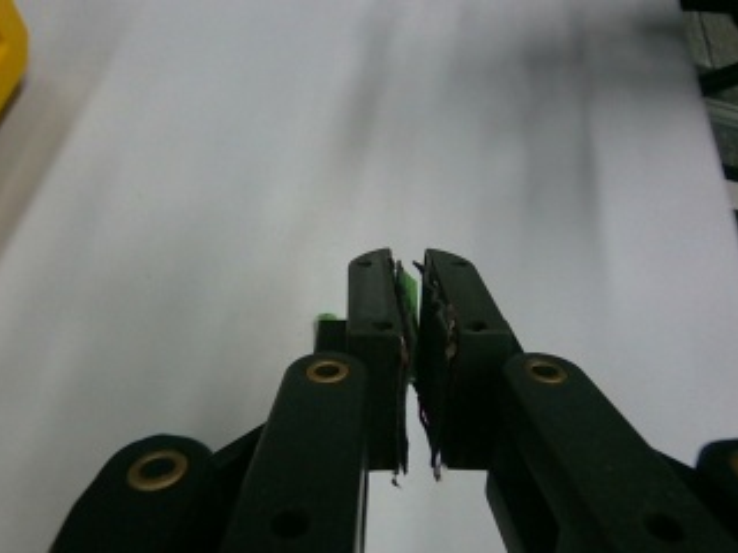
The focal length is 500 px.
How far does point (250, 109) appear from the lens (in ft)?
0.756

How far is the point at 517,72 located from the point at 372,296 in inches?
9.05

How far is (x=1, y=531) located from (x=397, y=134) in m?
0.211

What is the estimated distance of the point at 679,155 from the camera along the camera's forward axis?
0.268 metres

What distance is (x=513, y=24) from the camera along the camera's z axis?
0.964 feet

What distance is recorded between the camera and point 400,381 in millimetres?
82

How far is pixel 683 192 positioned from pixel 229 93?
23.1 centimetres

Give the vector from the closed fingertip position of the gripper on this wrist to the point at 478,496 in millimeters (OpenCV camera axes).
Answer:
(29, 68, 58)

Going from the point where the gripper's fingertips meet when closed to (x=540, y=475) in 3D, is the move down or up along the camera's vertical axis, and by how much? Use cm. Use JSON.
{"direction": "down", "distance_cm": 1.7}

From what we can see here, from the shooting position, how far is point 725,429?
198 mm

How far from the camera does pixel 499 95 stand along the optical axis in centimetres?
26.4

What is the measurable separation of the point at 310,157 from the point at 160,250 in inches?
3.02

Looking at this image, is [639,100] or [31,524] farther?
[639,100]

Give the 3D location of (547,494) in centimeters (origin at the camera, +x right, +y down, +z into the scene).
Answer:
(2.1, 2.5, 5.8)

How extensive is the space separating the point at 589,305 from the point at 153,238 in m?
0.181

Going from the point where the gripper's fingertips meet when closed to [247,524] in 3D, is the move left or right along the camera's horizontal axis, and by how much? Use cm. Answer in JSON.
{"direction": "left", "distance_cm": 2.0}

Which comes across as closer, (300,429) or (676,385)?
(300,429)

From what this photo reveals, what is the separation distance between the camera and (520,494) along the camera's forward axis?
0.070 m

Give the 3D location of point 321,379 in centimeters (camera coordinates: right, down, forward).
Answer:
(-0.7, 1.5, 7.2)

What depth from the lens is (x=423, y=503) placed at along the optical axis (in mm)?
166

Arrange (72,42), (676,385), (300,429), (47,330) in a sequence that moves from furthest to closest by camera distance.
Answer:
(72,42) > (676,385) > (47,330) > (300,429)

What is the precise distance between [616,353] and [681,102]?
0.174m

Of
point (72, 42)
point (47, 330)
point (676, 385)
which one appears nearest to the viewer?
point (47, 330)

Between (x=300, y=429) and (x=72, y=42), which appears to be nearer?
(x=300, y=429)

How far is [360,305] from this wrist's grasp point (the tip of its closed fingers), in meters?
0.024

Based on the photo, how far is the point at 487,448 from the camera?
8.2 centimetres

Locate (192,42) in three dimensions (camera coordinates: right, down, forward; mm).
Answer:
(-88, -116, 244)
